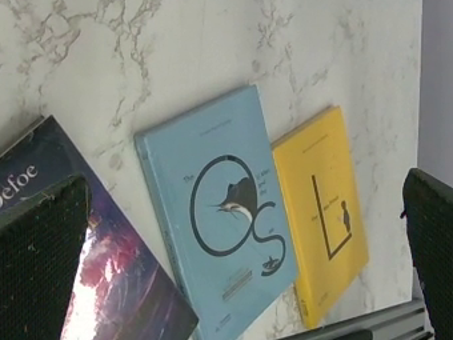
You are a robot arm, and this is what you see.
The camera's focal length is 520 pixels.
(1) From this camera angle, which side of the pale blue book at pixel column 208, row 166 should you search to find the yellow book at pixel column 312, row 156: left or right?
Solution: right
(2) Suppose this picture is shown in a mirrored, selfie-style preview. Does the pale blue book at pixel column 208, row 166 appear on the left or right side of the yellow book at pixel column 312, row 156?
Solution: right
